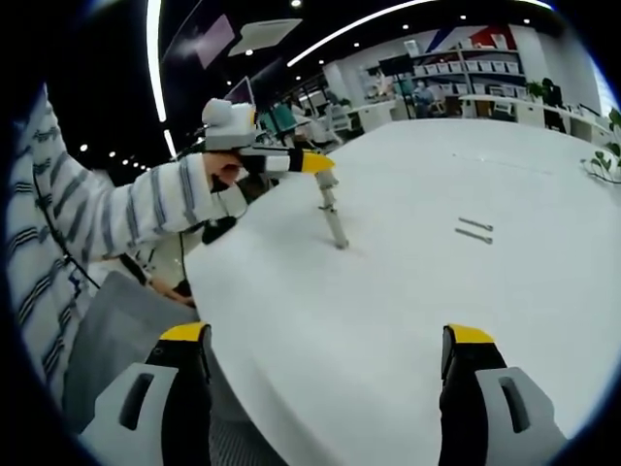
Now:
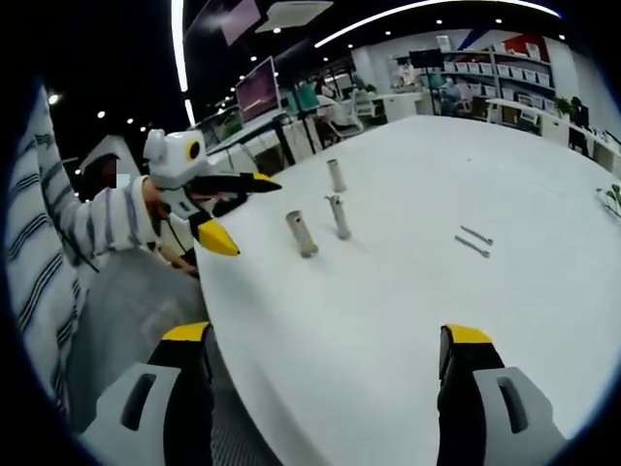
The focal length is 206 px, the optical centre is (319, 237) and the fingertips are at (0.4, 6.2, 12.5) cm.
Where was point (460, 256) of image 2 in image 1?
[461, 247]
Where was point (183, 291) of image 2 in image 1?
[179, 317]
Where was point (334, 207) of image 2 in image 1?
[329, 216]
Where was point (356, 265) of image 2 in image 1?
[358, 271]
